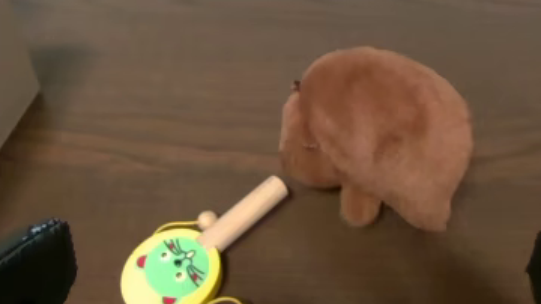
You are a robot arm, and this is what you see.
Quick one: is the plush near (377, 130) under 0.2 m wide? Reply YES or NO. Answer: YES
